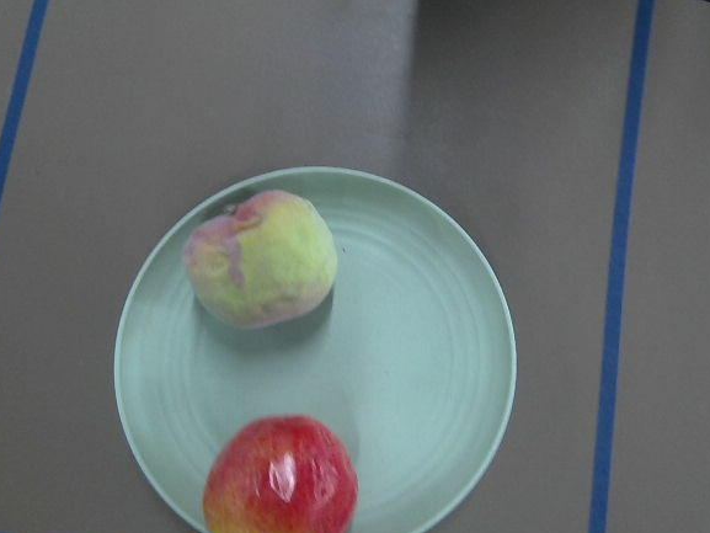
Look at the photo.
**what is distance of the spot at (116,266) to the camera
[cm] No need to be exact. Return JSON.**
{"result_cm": 38}

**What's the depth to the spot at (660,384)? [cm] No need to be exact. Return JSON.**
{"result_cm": 36}

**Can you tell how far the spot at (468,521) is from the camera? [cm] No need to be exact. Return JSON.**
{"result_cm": 36}

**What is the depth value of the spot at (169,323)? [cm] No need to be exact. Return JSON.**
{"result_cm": 37}

